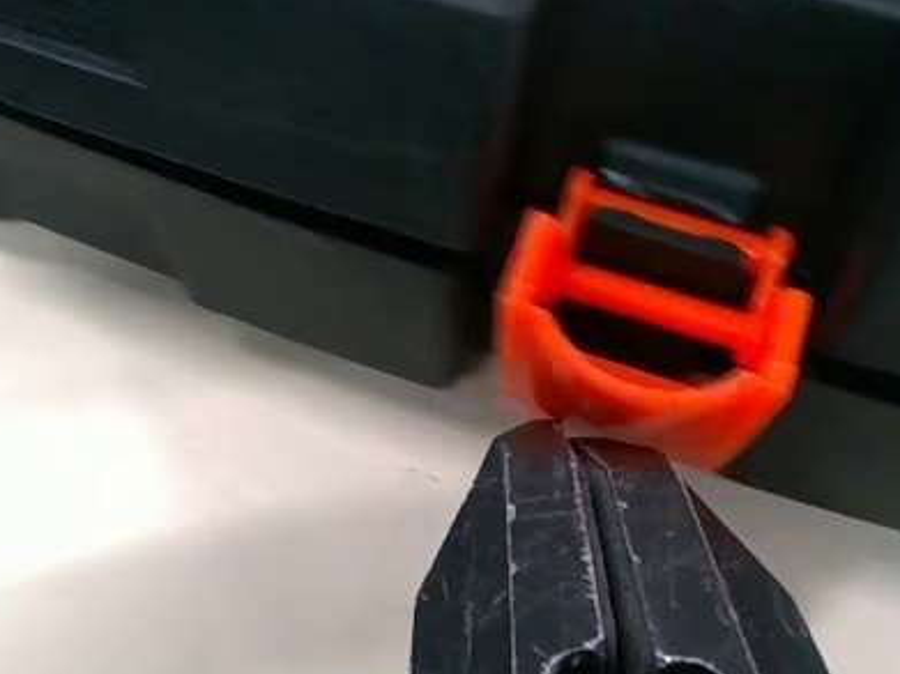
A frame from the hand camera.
The estimated width of the orange latch is 3 cm.
The black tool case lies at roughly 9 cm from the camera.
The estimated depth of the orange latch from the camera is 8 cm.
